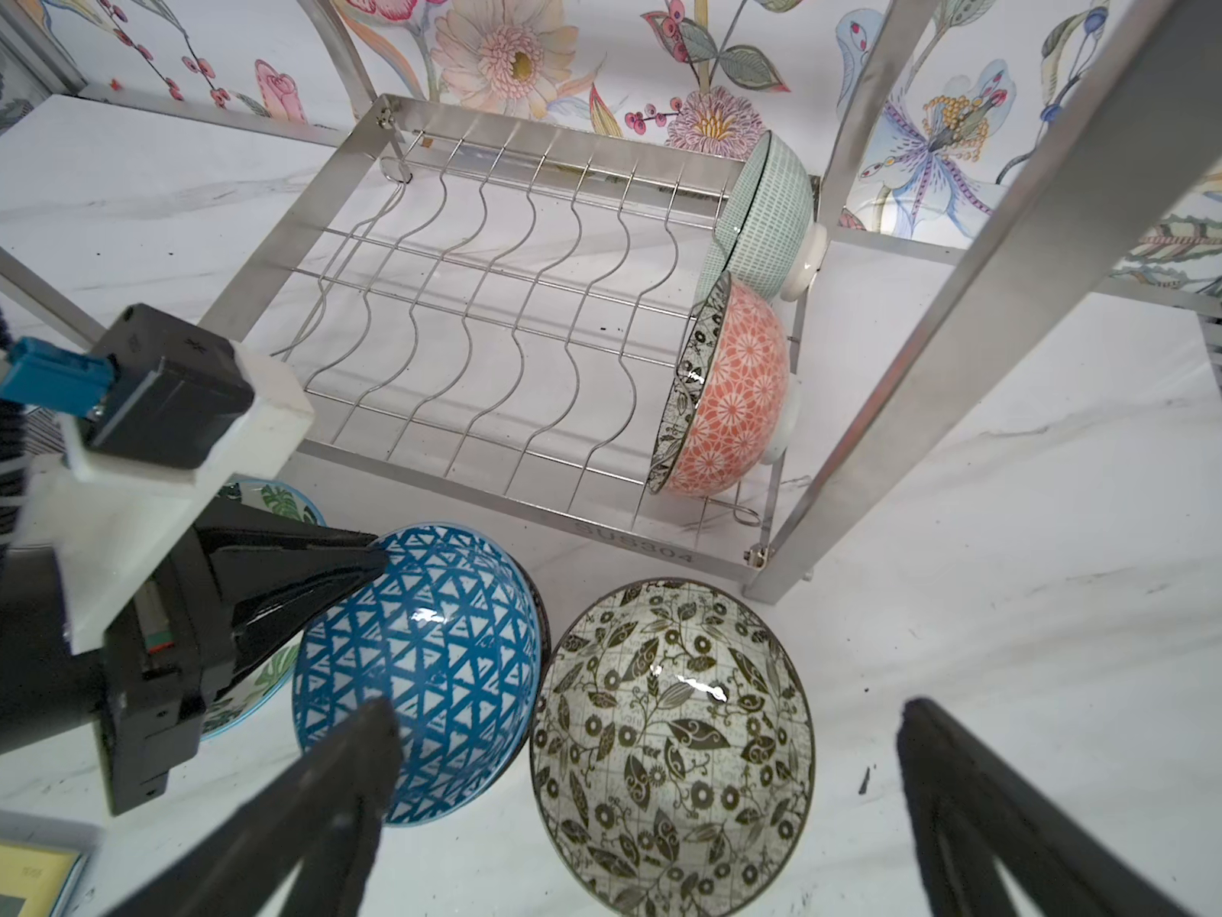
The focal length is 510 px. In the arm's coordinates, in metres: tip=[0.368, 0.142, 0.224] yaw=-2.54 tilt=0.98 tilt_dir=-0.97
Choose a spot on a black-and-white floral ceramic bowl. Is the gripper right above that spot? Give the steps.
Black-and-white floral ceramic bowl: pixel (670, 737)
Going straight down, the gripper lands at: (640, 735)
Gap right in the image ≈ 0.015 m
Gap up in the image ≈ -0.001 m
Image right, in the arm's axes = (cos(yaw), sin(yaw)) = (cos(-2.54), sin(-2.54)) = (-0.824, -0.566)
Image up, in the arm's axes = (-sin(yaw), cos(yaw)) = (0.566, -0.824)
Move = gap right × image right + gap up × image up = 0.015 × (-0.824, -0.566) + (-0.001) × (0.566, -0.824) = (-0.013, -0.008) m
Target = tip + move = (0.368, 0.142) + (-0.013, -0.008) = (0.355, 0.134) m
Length of the move = √((-0.013)² + (-0.008)²) = 0.015 m
Lined up (within 0.02 m)? 0.015 < 0.02, so yes
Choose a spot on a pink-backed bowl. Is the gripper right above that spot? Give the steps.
Pink-backed bowl: pixel (732, 380)
Going straight down, the gripper lands at: (640, 735)
Gap right in the image ≈ 0.040 m
Gap up in the image ≈ 0.124 m
Image right, in the arm's axes = (cos(yaw), sin(yaw)) = (cos(-2.54), sin(-2.54)) = (-0.824, -0.566)
Image up, in the arm's axes = (-sin(yaw), cos(yaw)) = (0.566, -0.824)
Move = gap right × image right + gap up × image up = 0.040 × (-0.824, -0.566) + 0.124 × (0.566, -0.824) = (0.037, -0.125) m
Target = tip + move = (0.368, 0.142) + (0.037, -0.125) = (0.405, 0.017) m
Length of the move = √(0.037² + (-0.125)²) = 0.130 m
Lined up (within 0.02 m)? 0.130 ≥ 0.02, so no
